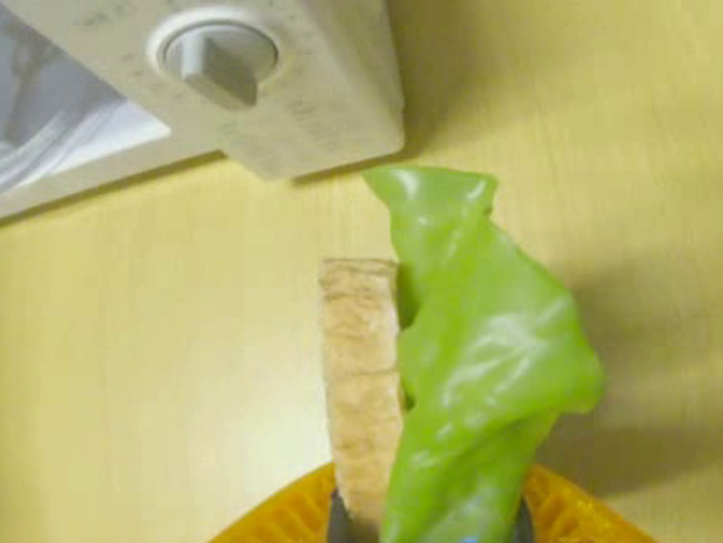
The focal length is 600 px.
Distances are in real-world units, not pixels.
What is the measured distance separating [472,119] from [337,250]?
0.103 meters

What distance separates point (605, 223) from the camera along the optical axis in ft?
0.836

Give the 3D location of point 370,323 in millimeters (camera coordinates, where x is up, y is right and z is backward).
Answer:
(-13, 2, -133)

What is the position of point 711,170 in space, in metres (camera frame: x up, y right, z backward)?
(0.054, 0.168, -0.242)

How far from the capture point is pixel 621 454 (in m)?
0.228

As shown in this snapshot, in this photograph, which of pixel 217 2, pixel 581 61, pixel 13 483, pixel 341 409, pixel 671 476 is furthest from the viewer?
pixel 13 483

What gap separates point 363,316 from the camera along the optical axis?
134mm

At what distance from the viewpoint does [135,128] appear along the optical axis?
300mm

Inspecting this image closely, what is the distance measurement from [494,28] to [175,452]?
1.057 feet

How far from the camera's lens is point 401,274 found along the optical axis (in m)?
0.140

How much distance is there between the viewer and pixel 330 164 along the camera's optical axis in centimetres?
28.6

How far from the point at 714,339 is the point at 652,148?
0.109m

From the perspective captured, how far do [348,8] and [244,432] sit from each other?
0.763 ft

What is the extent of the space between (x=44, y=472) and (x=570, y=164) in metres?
0.386

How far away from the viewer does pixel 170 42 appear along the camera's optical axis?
0.174m

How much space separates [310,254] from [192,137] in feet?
0.314

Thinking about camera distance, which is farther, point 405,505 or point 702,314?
point 702,314

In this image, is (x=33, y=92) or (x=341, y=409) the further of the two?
(x=33, y=92)

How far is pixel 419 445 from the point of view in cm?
10.7

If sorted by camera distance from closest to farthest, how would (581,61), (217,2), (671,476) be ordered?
(217,2) < (671,476) < (581,61)

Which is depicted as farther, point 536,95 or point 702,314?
point 536,95

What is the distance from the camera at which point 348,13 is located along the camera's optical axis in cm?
20.4

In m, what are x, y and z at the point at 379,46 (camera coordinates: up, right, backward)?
(0.119, 0.007, -0.255)
